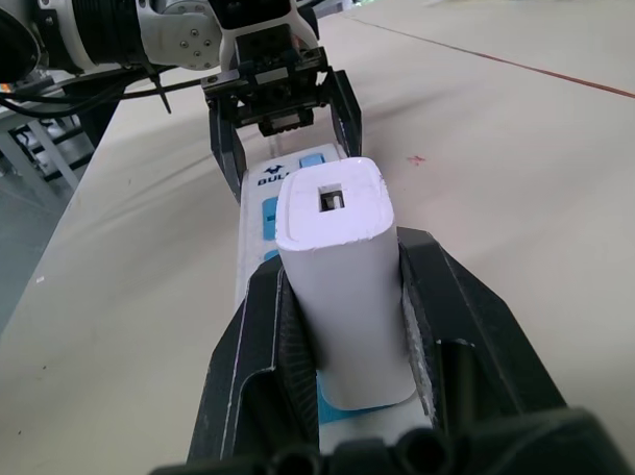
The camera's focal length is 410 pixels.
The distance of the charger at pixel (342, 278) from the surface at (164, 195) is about 26 centimetres.
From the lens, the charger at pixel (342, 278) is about 7 centimetres away.
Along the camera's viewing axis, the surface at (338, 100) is 23 centimetres out.
